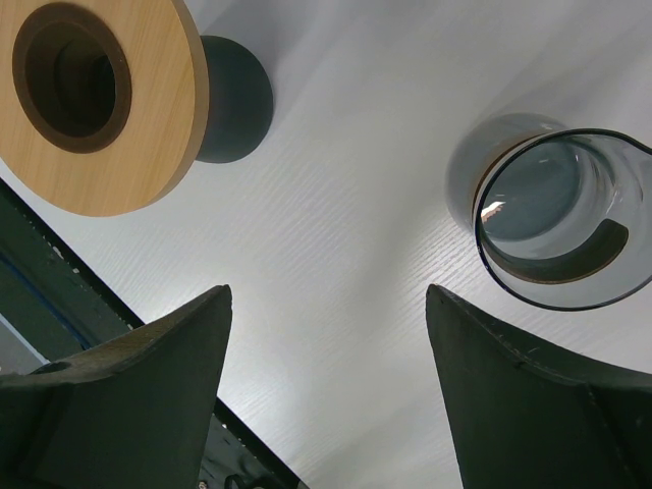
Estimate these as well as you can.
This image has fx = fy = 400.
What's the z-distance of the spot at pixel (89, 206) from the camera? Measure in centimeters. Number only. 19.0
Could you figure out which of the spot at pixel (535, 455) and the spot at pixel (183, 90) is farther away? spot at pixel (183, 90)
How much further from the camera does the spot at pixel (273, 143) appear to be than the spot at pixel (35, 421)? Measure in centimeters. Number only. 25.5
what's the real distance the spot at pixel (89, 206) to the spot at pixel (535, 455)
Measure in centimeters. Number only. 20.3
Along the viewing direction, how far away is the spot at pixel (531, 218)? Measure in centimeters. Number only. 27.6
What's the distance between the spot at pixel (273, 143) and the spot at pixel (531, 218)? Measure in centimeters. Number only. 19.6
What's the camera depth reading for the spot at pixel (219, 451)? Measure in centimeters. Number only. 40.7
